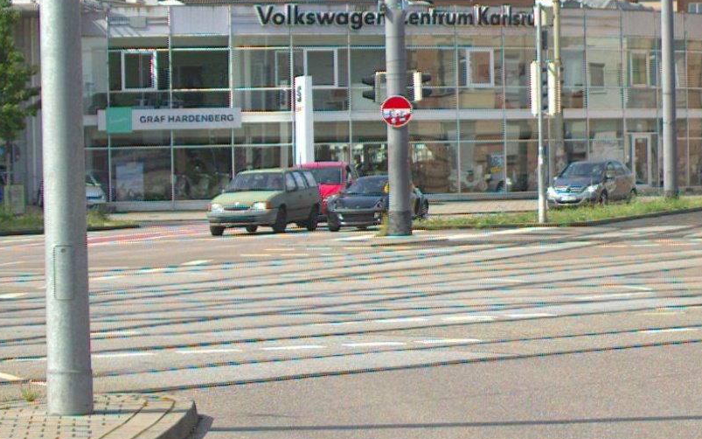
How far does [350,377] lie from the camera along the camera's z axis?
69.9ft

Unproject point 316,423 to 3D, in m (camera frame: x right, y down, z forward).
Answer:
(-0.21, 1.21, 17.93)

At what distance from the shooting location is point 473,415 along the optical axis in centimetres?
1845

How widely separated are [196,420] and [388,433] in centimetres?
125

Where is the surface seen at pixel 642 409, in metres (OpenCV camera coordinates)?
(1.84, 1.19, 18.87)

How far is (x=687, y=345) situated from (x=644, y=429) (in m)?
6.39

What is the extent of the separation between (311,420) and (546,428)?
4.73 feet

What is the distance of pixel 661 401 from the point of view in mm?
19445

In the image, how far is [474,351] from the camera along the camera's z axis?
23846mm

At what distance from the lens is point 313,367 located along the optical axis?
22097 mm

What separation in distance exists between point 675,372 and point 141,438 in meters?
6.86

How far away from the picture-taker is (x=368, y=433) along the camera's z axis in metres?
17.4

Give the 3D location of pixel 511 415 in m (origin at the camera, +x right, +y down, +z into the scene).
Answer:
(1.00, 1.21, 18.49)

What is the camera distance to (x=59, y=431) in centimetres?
1610

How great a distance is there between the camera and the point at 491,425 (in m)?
17.9

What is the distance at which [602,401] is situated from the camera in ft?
63.9

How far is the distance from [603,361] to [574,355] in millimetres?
507
